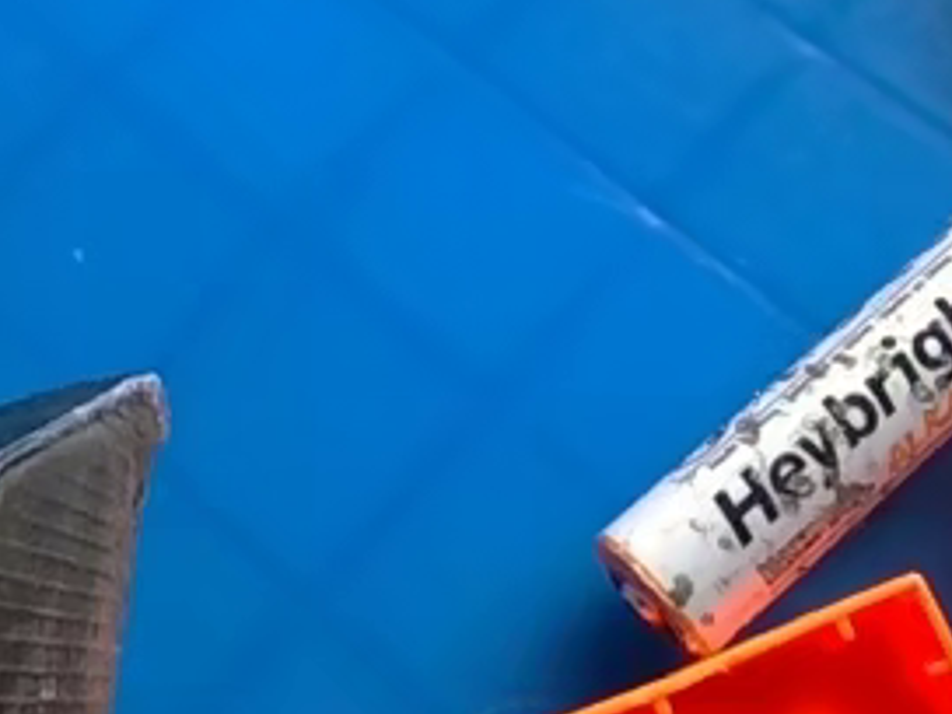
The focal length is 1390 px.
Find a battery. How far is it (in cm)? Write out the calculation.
Location: (712, 547)
Endpoints: (795, 365), (899, 479)
Size in pixels = sqrt((899 - 795)^2 + (479 - 365)^2) = 154 px
Real size: about 1.4 cm
Distance = focal length * real size / size in pixels = 1390 * 1.4 / 154 = 12.6 cm
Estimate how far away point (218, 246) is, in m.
0.146
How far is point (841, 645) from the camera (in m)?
0.113
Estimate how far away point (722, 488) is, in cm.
11.9
